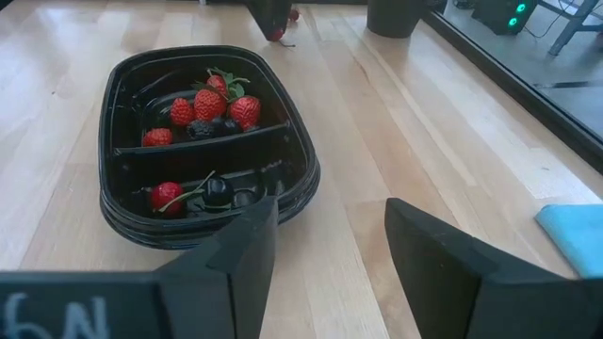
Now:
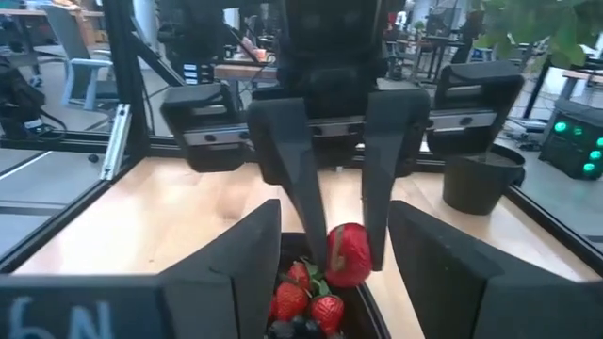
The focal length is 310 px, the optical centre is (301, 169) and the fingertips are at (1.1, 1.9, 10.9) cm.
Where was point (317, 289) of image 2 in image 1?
[234, 94]
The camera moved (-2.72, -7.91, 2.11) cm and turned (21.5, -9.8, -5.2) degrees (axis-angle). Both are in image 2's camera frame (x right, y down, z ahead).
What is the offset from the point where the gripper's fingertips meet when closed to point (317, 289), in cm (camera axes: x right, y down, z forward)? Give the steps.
Match in image 1: (234, 94)
Lens distortion: small
With the camera's turn undone = (234, 94) rotated by (-21.5, 9.8, 5.2) degrees = (291, 209)
Shift in y = 209 - 289 = -80 px
Pixels from centre = 209 - 169 = 40 px
Depth = (focal length * move down - pixels from centre * move ahead) / shift = (310 * (-7.91) - 40 * 2.11) / (-80) = (-2452.1 - 84.4) / (-80) = -2536.5 / (-80) = 31.7 cm
Right of the camera = (x - centre x) * depth / focal length = (317 - 301) * 31.7 / 310 = 1.6 cm
Down from the camera = (y - centre y) * depth / focal length = (289 - 169) * 31.7 / 310 = 12.3 cm
From the fingertips = (right, down, depth) - fingertips = (1.6, 12.3, 31.7) - (1.1, 1.9, 10.9) = (0.5, 10.4, 20.8) cm
Would the fingertips close on that exact spot? no
